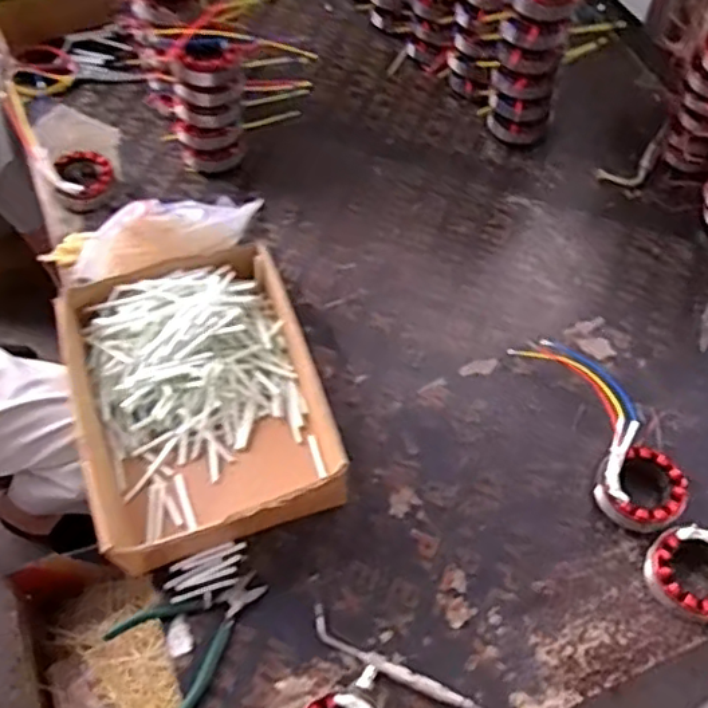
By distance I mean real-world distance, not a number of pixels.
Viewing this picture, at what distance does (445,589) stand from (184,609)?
262 mm

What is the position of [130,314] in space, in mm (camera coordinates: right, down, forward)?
(-250, -44, 843)

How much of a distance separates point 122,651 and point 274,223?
64.1 centimetres

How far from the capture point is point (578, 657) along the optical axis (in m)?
0.725

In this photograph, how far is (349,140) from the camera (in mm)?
1093

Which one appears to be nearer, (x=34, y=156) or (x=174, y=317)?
(x=174, y=317)

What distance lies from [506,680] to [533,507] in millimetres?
178

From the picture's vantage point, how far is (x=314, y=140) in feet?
3.543

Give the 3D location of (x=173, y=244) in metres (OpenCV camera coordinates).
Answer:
(-0.213, -0.129, 0.891)

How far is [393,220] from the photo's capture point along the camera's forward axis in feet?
3.334

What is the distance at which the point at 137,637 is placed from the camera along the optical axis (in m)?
1.084

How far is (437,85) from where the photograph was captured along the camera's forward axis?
3.707 ft

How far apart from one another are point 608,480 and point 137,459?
50.0 centimetres

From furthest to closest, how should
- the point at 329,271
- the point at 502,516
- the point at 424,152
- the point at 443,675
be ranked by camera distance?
the point at 424,152 > the point at 329,271 > the point at 502,516 > the point at 443,675

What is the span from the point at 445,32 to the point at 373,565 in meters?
0.748

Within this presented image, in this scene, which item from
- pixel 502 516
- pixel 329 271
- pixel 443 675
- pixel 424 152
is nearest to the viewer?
pixel 443 675

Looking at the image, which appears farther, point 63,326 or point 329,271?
point 329,271

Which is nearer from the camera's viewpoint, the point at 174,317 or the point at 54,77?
the point at 174,317

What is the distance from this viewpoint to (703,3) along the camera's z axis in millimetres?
952

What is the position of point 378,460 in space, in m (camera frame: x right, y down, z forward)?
(0.028, 0.118, 0.836)

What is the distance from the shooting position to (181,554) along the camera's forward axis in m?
0.762

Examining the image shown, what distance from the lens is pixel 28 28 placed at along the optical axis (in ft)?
3.865

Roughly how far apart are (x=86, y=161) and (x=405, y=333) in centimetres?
50.2
